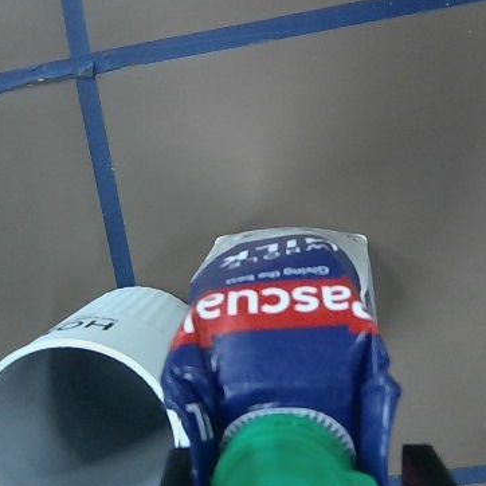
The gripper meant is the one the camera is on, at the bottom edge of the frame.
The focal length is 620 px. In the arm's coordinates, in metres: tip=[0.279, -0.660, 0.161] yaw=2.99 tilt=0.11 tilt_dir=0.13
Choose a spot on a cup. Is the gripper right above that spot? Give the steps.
Cup: pixel (71, 435)
Spot straight below the gripper: (302, 484)
Gap right in the image ≈ -0.114 m
Gap up in the image ≈ -0.043 m (measured parallel to the ground, though from here the point appears above the landing spot)
Image right, in the arm's axes = (cos(yaw), sin(yaw)) = (cos(2.99), sin(2.99)) = (-0.989, 0.151)
Image up, in the arm's axes = (-sin(yaw), cos(yaw)) = (-0.151, -0.989)
Move = gap right × image right + gap up × image up = -0.114 × (-0.989, 0.151) + (-0.043) × (-0.151, -0.989) = (0.119, 0.025) m
Target = tip + move = (0.279, -0.660) + (0.119, 0.025) = (0.398, -0.635) m
Distance to move = √(0.119² + 0.025²) = 0.122 m
Lined up (within 0.02 m)? 0.122 ≥ 0.02, so no
